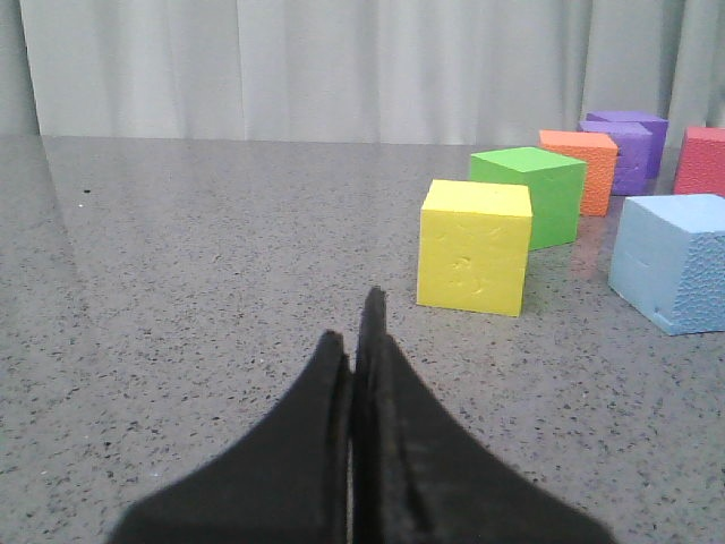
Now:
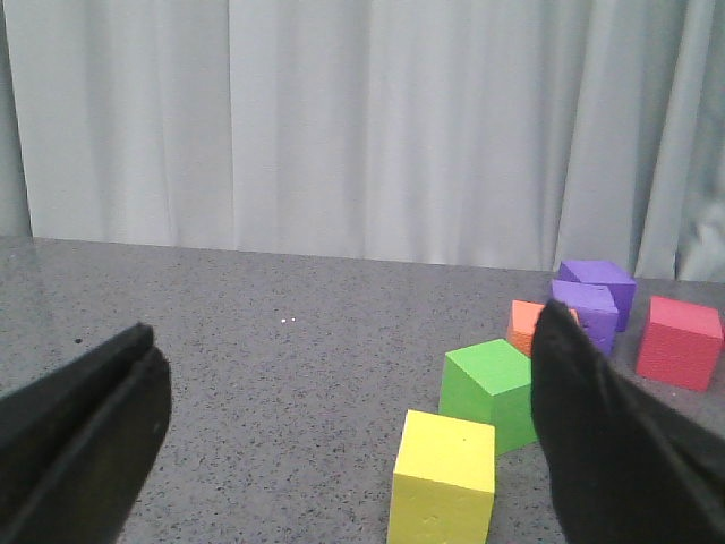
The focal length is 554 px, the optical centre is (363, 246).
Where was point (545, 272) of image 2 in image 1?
hidden
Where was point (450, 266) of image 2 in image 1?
[469, 146]
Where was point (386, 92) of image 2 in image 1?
out of view
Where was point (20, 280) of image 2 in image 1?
[28, 159]
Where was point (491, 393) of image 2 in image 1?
[522, 171]
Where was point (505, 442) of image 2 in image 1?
[538, 236]
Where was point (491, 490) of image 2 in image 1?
[528, 214]
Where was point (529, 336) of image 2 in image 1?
[561, 146]
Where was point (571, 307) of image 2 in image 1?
[603, 133]
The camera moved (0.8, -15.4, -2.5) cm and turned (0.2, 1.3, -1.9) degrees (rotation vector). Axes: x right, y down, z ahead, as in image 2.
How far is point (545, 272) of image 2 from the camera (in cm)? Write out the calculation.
Match in image 1: hidden, so can't triangulate
Depth by eye ≈ 76.3 cm
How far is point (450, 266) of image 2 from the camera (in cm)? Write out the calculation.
Match in image 1: (469, 146)
Lens distortion: small
Corrected for the turn = (469, 146) rotated by (-0.2, -1.3, 1.9) degrees = (459, 152)
Disparity in y = 152 - 266 = -114 px
Pixels from centre = 152 - 246 = -94 px
Depth = (focal length × move down - pixels from centre × move ahead) / disparity = (554 × (-15.4) - (-94) × (-2.5)) / (-114) = (-8531.6 - 235) / (-114) = -8766.6 / (-114) = 76.9 cm
